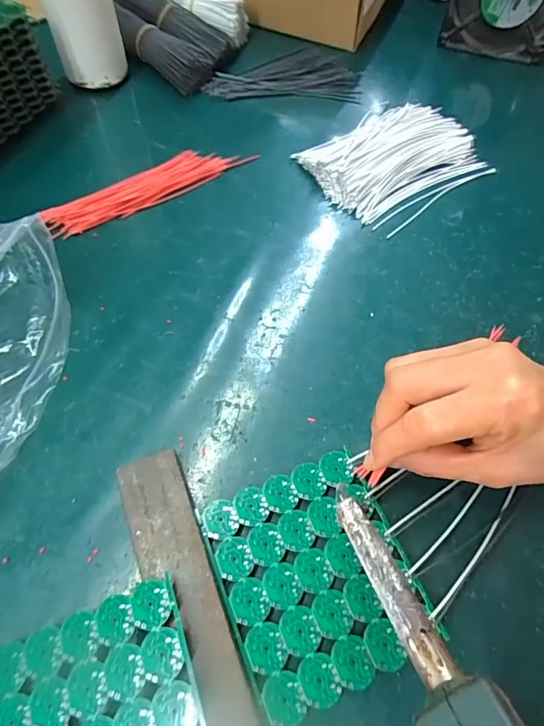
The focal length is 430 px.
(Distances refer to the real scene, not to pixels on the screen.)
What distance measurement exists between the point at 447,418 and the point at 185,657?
0.17 m

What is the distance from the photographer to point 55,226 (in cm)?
35.8

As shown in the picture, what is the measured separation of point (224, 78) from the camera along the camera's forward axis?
46.9 centimetres

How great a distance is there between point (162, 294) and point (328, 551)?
0.21 m

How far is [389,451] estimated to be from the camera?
0.23 m

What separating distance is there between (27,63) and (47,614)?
18.19 inches

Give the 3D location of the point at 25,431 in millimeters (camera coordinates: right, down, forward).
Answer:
(-156, 43, 273)

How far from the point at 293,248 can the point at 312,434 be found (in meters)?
0.16

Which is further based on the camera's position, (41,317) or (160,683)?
(41,317)

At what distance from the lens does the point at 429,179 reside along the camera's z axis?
0.40m

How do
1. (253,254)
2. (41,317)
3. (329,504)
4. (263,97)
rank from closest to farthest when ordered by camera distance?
(329,504) < (41,317) < (253,254) < (263,97)

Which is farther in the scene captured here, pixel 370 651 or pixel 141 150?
pixel 141 150

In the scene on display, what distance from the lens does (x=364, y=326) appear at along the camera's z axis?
1.047 ft

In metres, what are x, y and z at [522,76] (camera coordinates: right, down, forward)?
(0.289, -0.329, 0.497)

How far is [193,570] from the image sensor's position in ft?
0.73

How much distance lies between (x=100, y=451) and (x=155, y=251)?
0.555 ft

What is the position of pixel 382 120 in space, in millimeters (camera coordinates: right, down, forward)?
(104, -228, 405)

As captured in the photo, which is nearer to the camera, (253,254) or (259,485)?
(259,485)

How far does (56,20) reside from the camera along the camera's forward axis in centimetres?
41.1

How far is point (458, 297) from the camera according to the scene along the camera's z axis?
1.088 feet

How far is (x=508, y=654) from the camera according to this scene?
22.1 cm

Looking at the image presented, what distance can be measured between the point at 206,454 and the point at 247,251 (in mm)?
173

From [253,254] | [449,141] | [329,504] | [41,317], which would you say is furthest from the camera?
[449,141]
